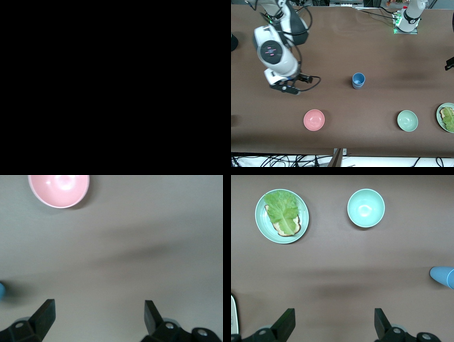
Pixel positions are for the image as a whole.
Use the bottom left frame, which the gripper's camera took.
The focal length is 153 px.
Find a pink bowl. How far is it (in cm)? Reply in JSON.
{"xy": [58, 179], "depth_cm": 39.0}
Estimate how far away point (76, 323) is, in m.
0.509
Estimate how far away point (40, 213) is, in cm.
41.8
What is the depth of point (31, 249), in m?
0.439
